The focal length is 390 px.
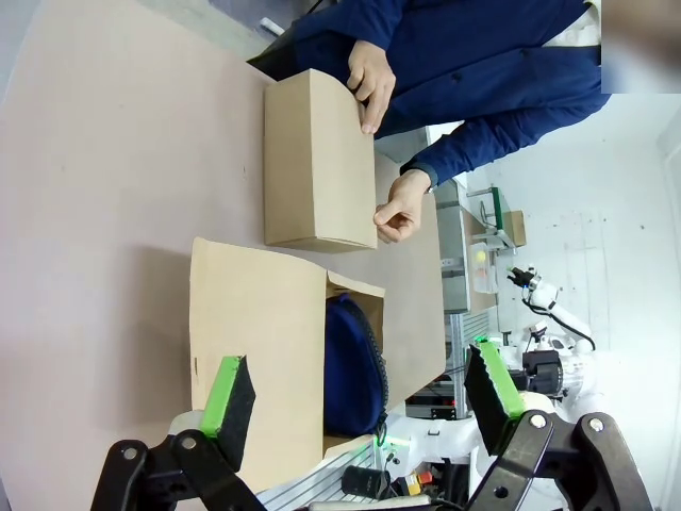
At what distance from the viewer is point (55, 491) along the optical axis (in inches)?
9.03

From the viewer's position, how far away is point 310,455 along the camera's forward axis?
0.412 meters

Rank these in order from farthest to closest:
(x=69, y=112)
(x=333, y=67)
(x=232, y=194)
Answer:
1. (x=333, y=67)
2. (x=232, y=194)
3. (x=69, y=112)

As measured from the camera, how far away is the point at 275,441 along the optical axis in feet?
1.196

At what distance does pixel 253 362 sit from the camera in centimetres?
36.1

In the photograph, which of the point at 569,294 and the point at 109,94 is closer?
the point at 109,94

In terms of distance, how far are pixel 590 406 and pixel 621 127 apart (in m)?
3.168

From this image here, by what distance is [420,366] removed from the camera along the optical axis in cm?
98.0

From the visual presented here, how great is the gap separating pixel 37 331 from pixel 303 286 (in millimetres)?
289

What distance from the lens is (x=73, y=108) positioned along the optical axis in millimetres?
288

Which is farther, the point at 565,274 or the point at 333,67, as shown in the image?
the point at 565,274

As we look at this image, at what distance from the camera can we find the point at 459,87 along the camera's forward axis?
2.151 feet

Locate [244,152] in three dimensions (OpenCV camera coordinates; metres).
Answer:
(-0.129, -0.146, 0.495)

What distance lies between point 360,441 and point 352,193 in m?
0.373

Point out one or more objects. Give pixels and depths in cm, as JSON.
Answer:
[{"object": "case", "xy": [351, 368], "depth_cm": 55.4}, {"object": "box", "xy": [254, 319], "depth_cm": 37.1}]

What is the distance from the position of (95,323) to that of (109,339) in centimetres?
2.1

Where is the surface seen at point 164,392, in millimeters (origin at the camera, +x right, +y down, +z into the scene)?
(-183, 136, 357)

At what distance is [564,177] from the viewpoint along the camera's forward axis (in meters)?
3.027
